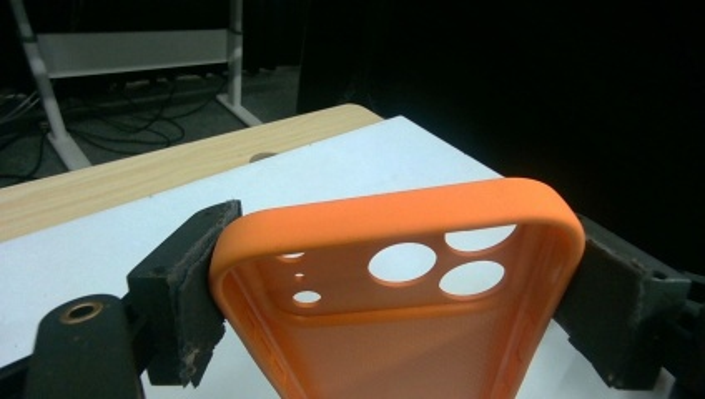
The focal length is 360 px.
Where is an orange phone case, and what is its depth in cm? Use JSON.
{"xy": [353, 334], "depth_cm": 9.6}
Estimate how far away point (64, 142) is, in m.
1.330
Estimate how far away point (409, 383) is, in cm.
12.3
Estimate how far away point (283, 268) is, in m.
0.081
